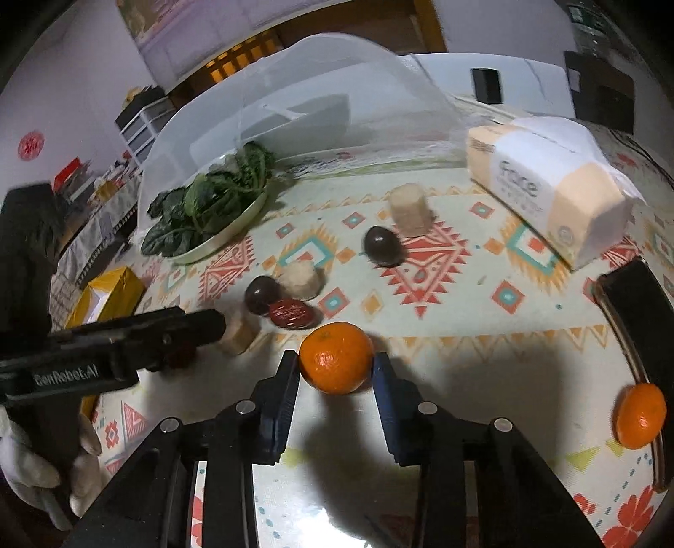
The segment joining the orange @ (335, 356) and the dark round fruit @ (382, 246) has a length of 84 mm.
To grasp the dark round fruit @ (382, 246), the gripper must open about 23 mm.
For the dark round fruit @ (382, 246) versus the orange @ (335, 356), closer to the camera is the orange.
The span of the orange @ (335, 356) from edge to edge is 34 mm.
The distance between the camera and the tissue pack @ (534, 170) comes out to 118 mm.
